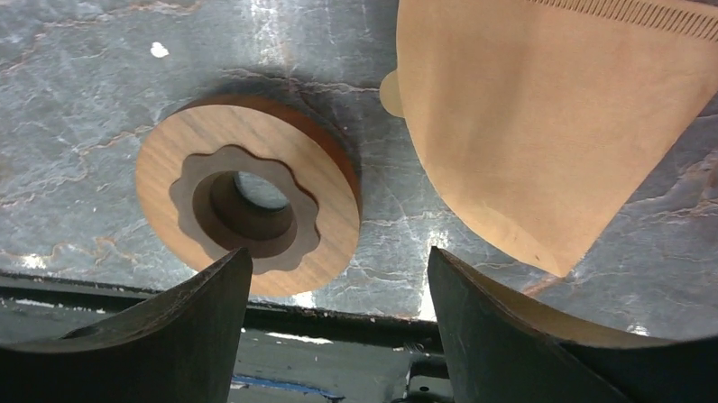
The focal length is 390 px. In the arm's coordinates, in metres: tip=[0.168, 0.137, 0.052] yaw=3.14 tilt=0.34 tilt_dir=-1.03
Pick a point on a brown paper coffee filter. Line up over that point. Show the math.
Brown paper coffee filter: pixel (549, 130)
Where the gripper would land: (346, 229)
Gap right in the image ≈ 0.076 m
Gap up in the image ≈ 0.040 m
Image right, in the arm's axes = (cos(yaw), sin(yaw)) = (cos(3.14), sin(3.14)) = (-1.000, 0.002)
Image up, in the arm's axes = (-sin(yaw), cos(yaw)) = (-0.002, -1.000)
Move = gap right · image right + gap up · image up = 0.076 · (-1.000, 0.002) + 0.040 · (-0.002, -1.000) = (-0.076, -0.040) m
Target = tip + move = (0.168, 0.137) + (-0.076, -0.040) = (0.092, 0.097) m
Length of the move = √((-0.076)² + (-0.040)²) = 0.086 m
Already lined up (within 0.02 m)? 0.086 ≥ 0.02, so no
